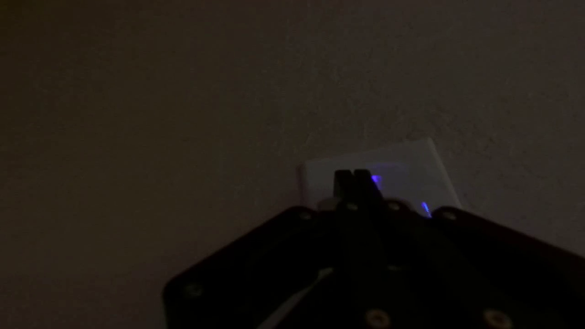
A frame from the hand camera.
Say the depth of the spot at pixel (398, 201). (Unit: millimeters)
131 mm

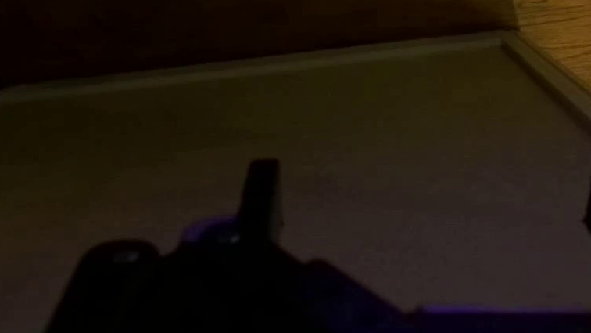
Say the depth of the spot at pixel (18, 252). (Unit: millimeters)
751 mm

